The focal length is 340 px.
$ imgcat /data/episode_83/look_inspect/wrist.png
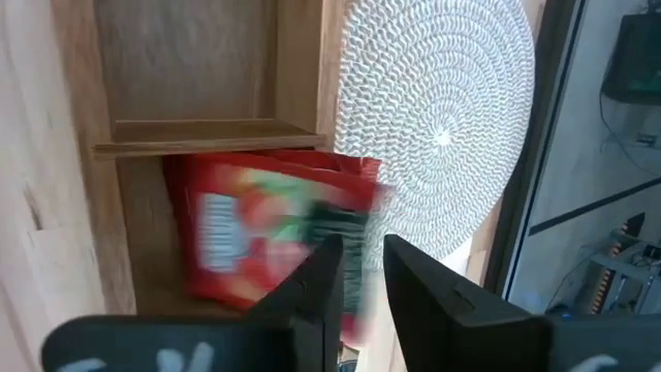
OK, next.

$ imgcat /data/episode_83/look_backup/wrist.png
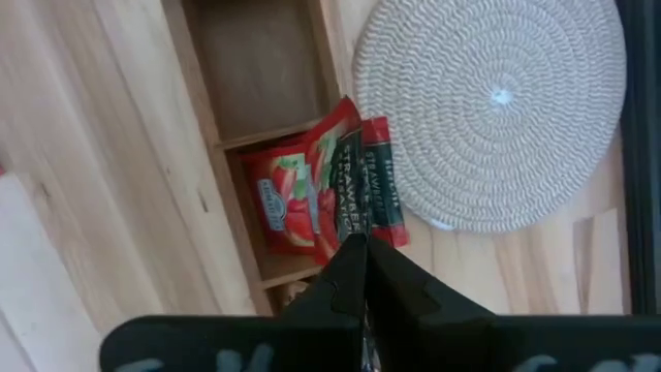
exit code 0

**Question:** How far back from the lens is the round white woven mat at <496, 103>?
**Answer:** 22.5 centimetres

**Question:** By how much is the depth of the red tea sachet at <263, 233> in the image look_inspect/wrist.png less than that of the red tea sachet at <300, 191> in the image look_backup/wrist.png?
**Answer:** 6.0 centimetres

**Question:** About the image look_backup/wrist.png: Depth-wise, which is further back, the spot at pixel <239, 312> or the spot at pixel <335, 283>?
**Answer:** the spot at pixel <239, 312>

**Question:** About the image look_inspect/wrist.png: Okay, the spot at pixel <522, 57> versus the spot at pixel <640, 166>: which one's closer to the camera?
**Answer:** the spot at pixel <522, 57>

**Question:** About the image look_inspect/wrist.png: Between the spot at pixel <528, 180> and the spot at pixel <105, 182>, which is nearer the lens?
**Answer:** the spot at pixel <105, 182>

